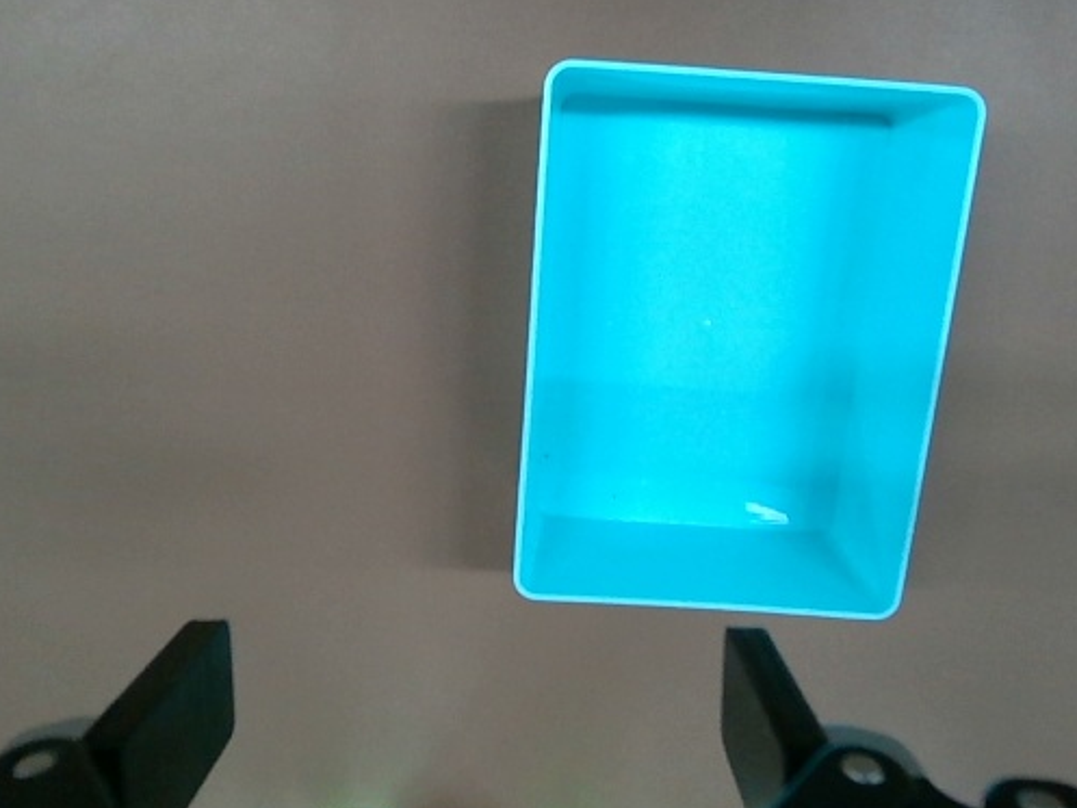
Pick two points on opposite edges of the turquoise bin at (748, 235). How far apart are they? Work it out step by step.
Physical size ≈ 25.9 cm
Edge pixels: (529, 327), (940, 356)
Size in the image = √((940 − 529)² + (356 − 327)²) = 412 px
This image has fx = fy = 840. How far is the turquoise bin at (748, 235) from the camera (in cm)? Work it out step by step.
Depth = focal length × physical size / size in the image = 840 × 25.9 / 412 = 52.8 cm
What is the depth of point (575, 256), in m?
0.57
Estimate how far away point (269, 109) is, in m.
0.55
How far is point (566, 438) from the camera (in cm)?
59.7
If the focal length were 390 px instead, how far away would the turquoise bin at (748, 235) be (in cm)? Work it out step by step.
Depth = focal length × physical size / size in the image = 390 × 25.9 / 412 = 24.5 cm
